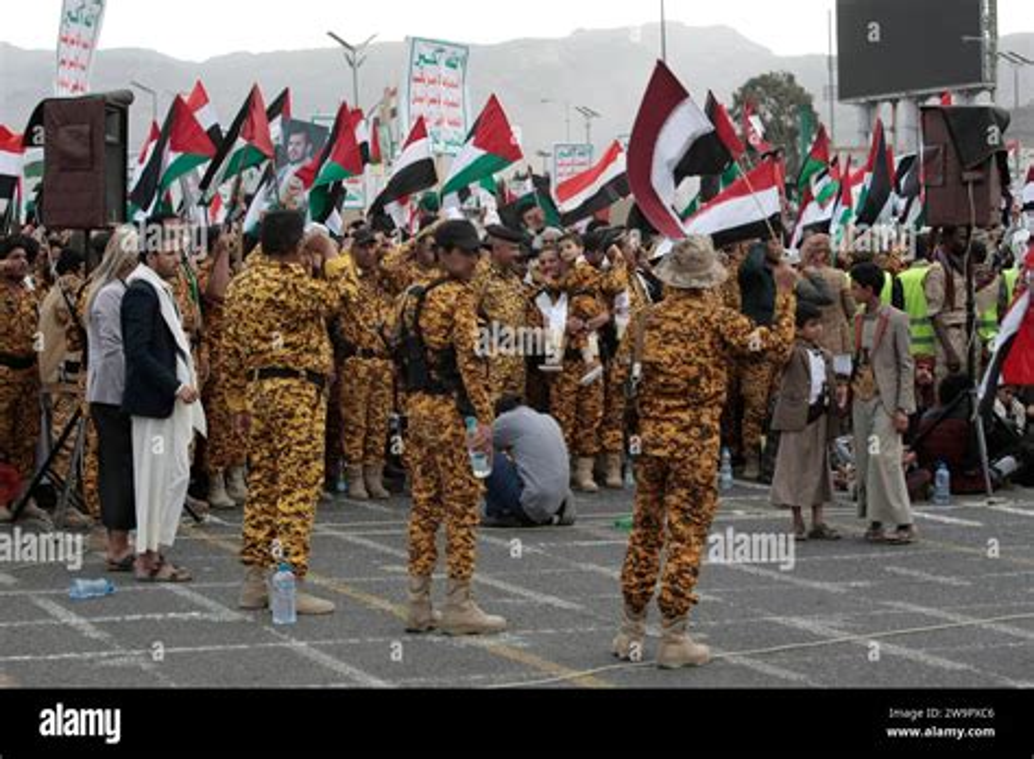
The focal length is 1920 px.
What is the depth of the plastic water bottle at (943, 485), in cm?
1535.2
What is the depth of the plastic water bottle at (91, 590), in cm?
1089.8
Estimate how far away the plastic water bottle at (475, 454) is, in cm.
950.8
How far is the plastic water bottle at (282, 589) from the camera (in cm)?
1003.9
